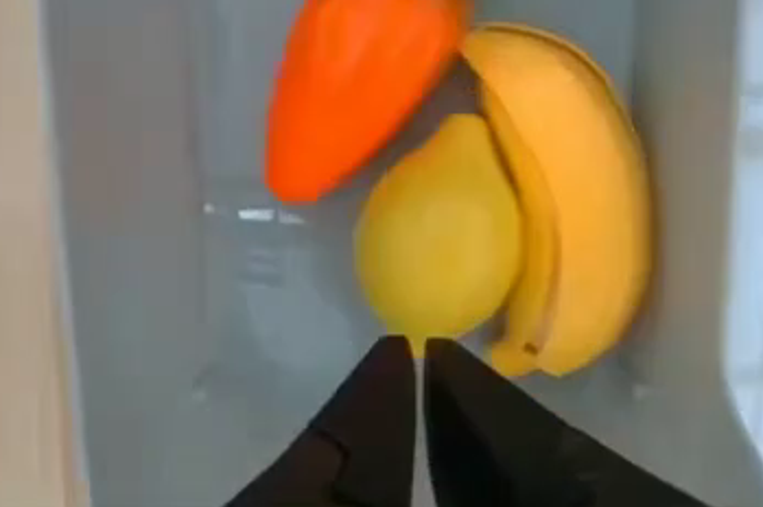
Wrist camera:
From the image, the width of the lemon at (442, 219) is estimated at 4.5 centimetres.
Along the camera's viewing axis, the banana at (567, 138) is 16.5 centimetres out.
